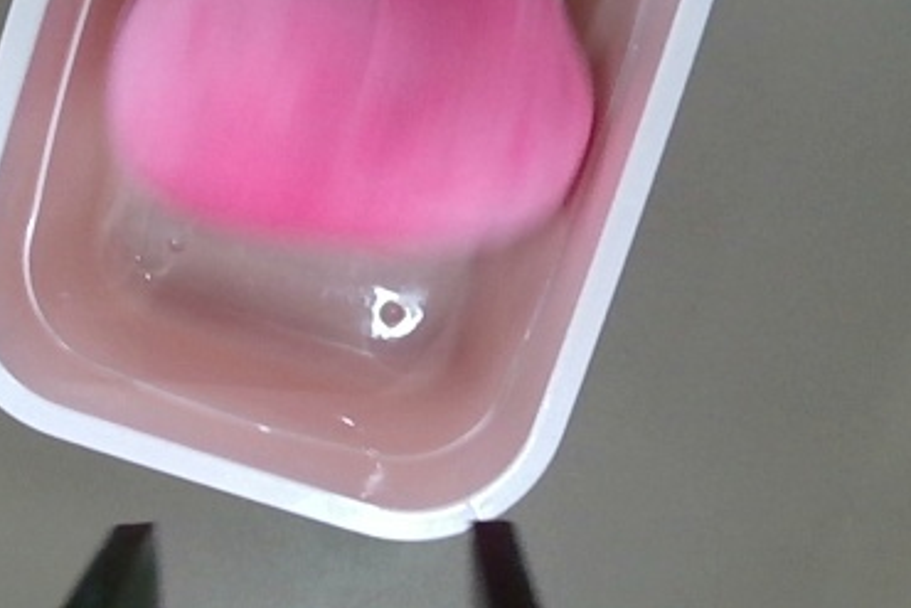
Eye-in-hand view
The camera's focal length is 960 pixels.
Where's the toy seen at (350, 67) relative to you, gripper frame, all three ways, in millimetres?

4 mm to the right, 92 mm up, 160 mm forward

